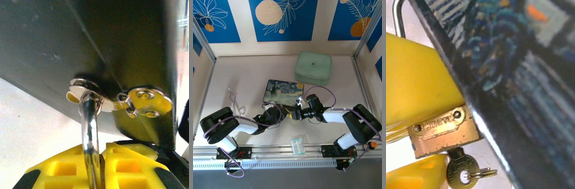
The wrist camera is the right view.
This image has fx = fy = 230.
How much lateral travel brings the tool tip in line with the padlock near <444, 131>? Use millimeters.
Just about 16 millimeters left.
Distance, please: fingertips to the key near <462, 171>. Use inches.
Around 0.4 inches, I'd say.
